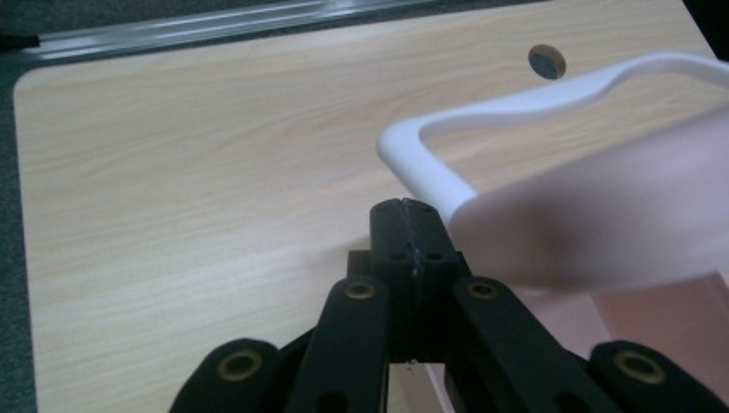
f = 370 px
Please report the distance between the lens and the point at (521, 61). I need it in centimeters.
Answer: 43.7
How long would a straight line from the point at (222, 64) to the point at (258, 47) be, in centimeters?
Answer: 4.2
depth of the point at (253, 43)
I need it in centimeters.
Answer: 38.9
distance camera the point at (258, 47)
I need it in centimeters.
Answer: 38.9
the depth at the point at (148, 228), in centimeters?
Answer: 32.2
